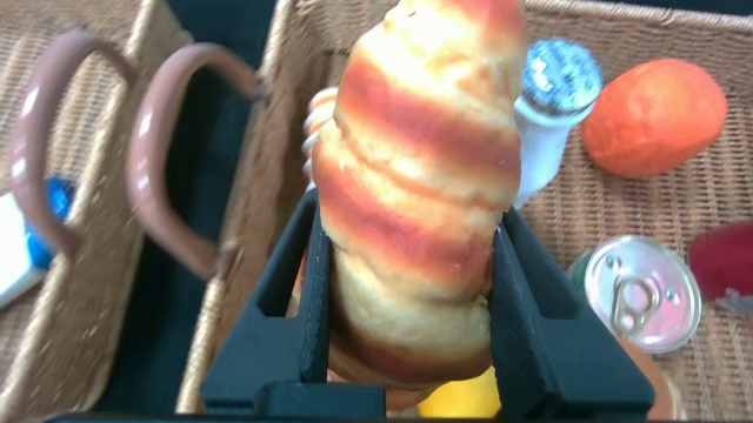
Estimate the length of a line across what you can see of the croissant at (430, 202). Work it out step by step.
Real size: about 4.7 cm
Edge pixels: (319, 197), (508, 206)
Size in pixels = sqrt((508 - 319)^2 + (206 - 197)^2) = 189 px
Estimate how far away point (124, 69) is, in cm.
21.7
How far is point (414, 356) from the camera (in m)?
0.09
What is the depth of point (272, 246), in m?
0.26
